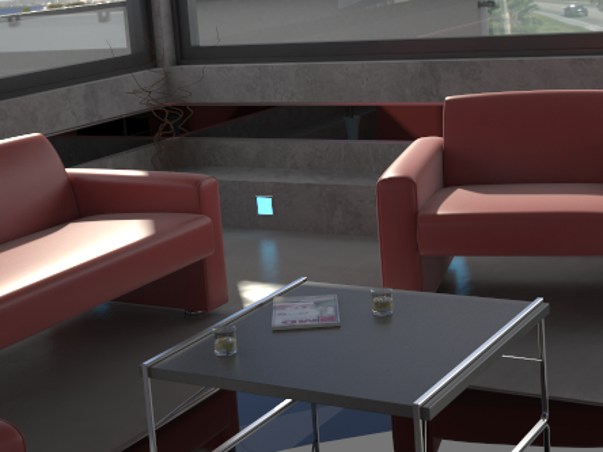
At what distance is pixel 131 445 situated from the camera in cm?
429

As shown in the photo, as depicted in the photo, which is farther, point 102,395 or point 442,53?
point 442,53

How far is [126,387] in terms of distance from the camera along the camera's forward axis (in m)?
4.85

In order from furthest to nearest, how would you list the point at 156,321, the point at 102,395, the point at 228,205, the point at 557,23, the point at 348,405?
1. the point at 228,205
2. the point at 557,23
3. the point at 156,321
4. the point at 102,395
5. the point at 348,405

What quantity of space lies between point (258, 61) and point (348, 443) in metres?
3.95

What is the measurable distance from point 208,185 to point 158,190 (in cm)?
25

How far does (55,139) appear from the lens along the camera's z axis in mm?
7013

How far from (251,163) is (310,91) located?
0.66 meters

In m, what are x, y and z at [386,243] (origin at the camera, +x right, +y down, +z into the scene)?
(0.37, 0.07, 5.32)

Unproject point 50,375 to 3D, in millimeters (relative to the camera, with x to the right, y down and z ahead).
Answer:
(-1049, 623, 5054)

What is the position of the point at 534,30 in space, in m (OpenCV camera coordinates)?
(1.31, -1.11, 6.82)

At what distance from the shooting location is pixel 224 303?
5.76m

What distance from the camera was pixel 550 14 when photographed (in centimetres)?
675

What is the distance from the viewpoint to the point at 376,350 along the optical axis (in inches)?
150

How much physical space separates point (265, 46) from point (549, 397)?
3.80 m

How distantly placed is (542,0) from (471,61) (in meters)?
0.51

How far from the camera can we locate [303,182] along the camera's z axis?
716 cm

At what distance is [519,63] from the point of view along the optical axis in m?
6.71

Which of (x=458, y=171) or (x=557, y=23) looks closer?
(x=458, y=171)

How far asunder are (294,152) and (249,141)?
1.10ft

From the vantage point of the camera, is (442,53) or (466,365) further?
(442,53)

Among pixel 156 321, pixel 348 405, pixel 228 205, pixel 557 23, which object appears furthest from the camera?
pixel 228 205

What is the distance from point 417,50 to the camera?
23.4ft
